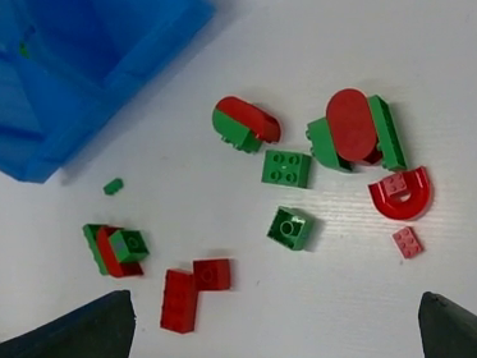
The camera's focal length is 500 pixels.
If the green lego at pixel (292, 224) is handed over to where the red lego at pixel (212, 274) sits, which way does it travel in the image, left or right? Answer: left
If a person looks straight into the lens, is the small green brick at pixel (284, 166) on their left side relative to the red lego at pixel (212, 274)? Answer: yes
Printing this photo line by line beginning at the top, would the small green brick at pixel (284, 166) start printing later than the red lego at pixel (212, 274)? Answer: no
